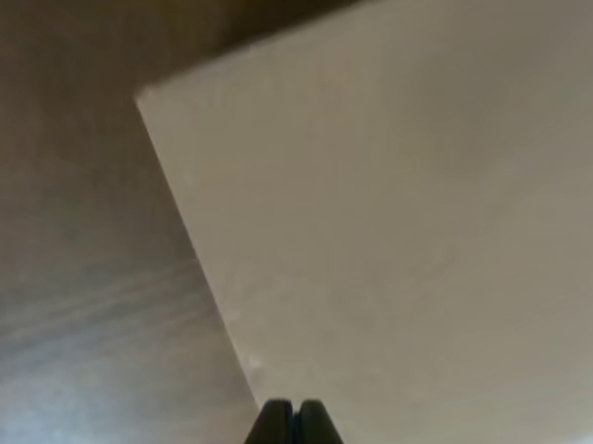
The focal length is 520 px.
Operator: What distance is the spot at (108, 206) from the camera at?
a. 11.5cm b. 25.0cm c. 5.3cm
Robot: b. 25.0cm
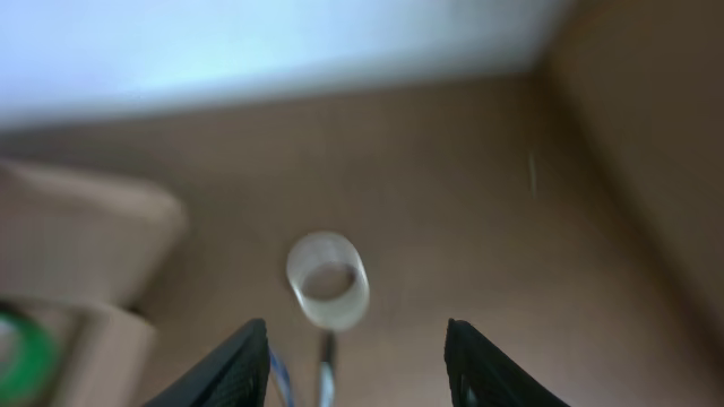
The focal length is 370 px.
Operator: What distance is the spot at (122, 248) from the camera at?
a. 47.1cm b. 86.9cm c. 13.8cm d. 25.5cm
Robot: a. 47.1cm
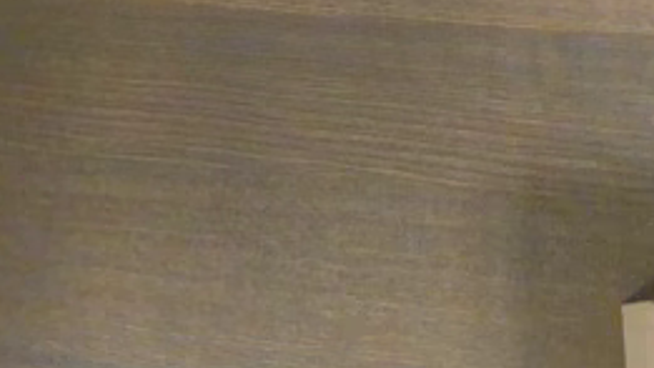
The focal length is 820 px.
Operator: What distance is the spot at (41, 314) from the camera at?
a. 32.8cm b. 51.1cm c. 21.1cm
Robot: b. 51.1cm
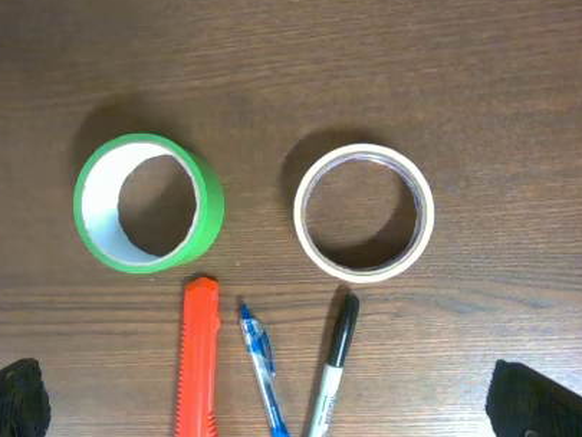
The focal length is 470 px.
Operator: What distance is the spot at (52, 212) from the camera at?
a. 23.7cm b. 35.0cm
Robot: b. 35.0cm
